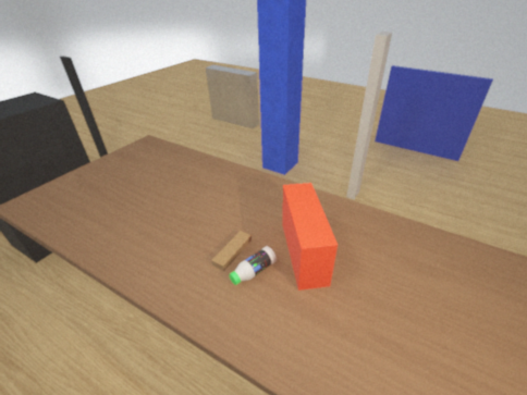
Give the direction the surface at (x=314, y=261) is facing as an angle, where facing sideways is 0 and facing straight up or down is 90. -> about 0°
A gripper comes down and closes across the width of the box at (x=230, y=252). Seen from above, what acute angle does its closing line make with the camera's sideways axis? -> about 33°
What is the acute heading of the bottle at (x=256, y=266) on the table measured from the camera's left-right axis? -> about 40°
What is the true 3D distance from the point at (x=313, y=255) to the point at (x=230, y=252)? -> about 241 mm
